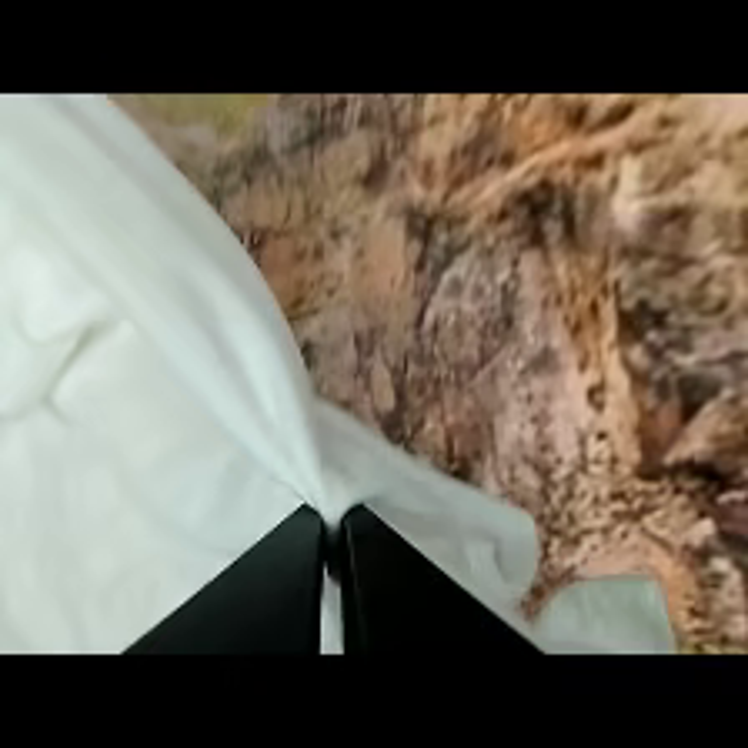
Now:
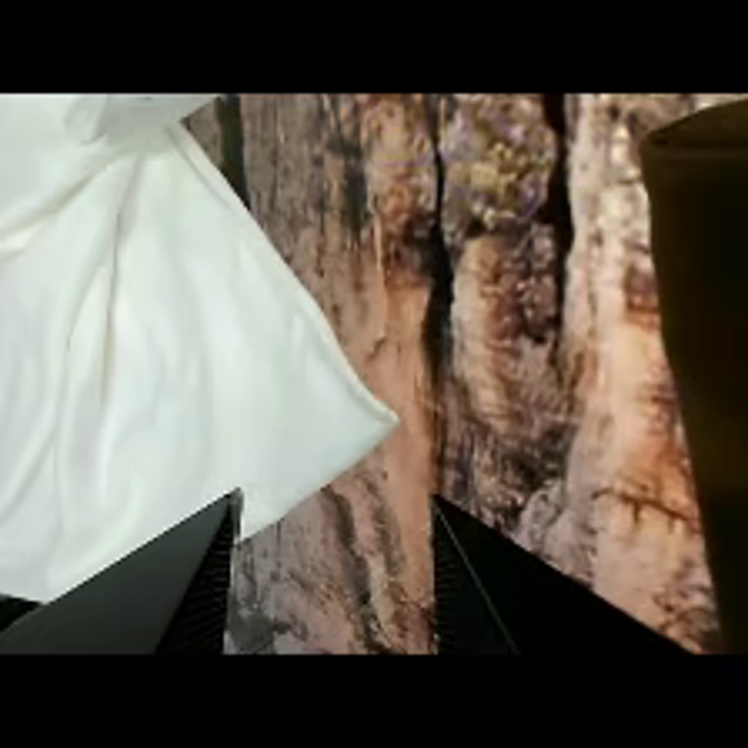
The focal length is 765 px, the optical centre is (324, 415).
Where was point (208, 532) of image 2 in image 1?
on the gripper
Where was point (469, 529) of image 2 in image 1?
on the gripper
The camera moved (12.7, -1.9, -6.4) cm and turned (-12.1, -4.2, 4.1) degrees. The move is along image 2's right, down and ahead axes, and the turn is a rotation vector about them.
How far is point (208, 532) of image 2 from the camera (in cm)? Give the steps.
In image 1: it moves with the camera, so can't triangulate
Depth ≈ 16.9 cm
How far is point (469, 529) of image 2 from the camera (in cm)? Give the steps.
In image 1: it moves with the camera, so can't triangulate
Depth ≈ 17.4 cm
